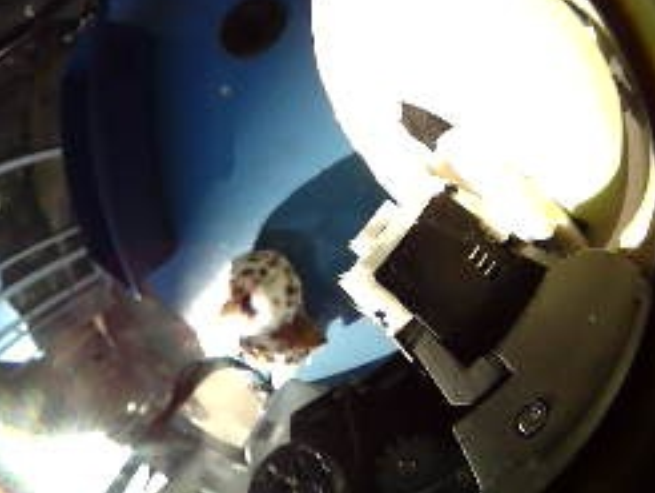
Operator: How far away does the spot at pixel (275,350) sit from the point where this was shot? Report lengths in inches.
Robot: 7.8
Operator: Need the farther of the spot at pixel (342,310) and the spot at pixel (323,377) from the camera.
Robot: spot at pixel (323,377)
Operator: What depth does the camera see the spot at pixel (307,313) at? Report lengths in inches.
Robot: 10.3
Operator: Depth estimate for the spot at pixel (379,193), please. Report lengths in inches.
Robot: 6.8
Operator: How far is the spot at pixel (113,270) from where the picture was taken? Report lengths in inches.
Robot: 8.5
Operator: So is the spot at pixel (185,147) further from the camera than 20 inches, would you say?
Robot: nope
